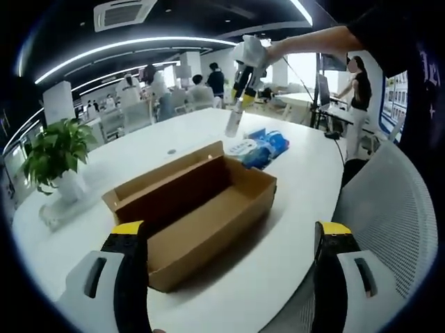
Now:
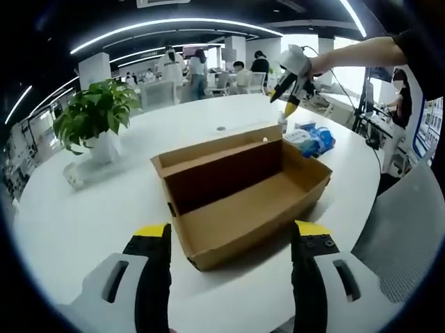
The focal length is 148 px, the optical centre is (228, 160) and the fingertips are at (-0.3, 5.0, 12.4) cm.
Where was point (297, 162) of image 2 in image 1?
[242, 174]
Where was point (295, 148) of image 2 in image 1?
[238, 162]
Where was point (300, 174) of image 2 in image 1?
[246, 185]
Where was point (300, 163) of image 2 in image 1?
[244, 175]
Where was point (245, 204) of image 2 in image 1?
[197, 221]
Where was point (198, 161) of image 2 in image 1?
[149, 188]
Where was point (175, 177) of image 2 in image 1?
[127, 209]
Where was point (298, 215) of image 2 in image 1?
[249, 225]
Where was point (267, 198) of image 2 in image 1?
[216, 212]
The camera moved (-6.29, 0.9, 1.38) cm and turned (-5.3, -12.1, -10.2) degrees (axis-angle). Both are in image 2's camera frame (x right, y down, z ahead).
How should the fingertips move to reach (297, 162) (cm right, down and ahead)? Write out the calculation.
Same point in image 1: (242, 174)
Lens distortion: too large to triangulate
Depth ≈ 32.3 cm
Right of the camera ≈ 16.4 cm
Down from the camera ≈ 0.4 cm
From the fingertips = (right, down, depth) - fingertips = (16.4, 0.4, 32.3) - (-0.3, 5.0, 12.4) = (16.7, -4.6, 19.9) cm
Would the fingertips close on that exact spot? no
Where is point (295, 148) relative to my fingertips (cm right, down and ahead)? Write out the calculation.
Same point in image 1: (238, 162)
Lens distortion: too large to triangulate
Depth ≈ 31.7 cm
Right of the camera ≈ 15.6 cm
Down from the camera ≈ -2.8 cm
From the fingertips = (right, down, depth) - fingertips = (15.6, -2.8, 31.7) - (-0.3, 5.0, 12.4) = (15.9, -7.8, 19.3) cm
Would the fingertips close on that exact spot? no
